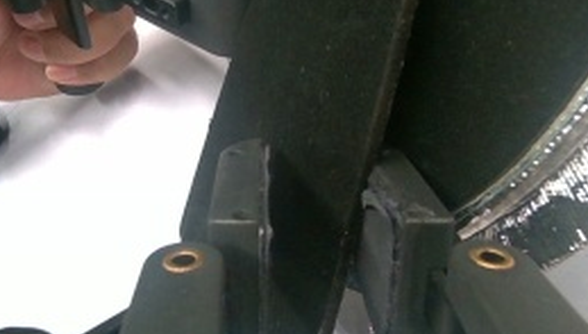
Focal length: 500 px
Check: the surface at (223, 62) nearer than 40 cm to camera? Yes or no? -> Yes
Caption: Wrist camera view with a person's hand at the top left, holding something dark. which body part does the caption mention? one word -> Hand
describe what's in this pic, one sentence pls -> A black two-jaw gripper is positioned around a large flat dark panel, with a hand at the top left, a bright white surface behind it and a silvery textured curved edge on the right.
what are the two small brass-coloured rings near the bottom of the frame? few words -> Metal-rimmed holes in the gripper
